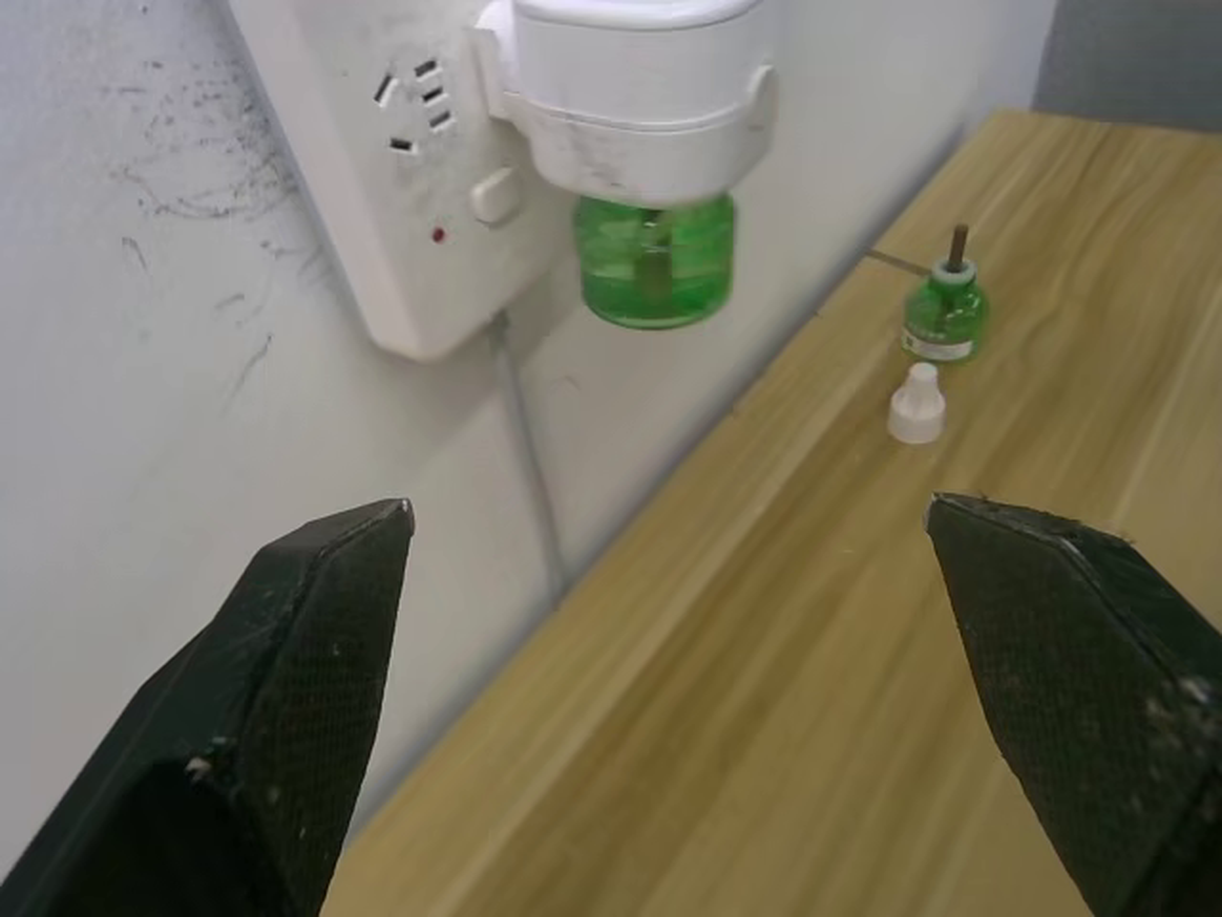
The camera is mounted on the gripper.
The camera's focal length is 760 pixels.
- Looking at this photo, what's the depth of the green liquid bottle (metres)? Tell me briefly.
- 0.186m, roughly.
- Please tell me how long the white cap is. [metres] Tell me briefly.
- 0.042m end to end.
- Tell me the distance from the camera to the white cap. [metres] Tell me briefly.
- The white cap sits about 0.380m away.
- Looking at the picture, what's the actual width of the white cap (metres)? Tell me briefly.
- 0.027m wide.
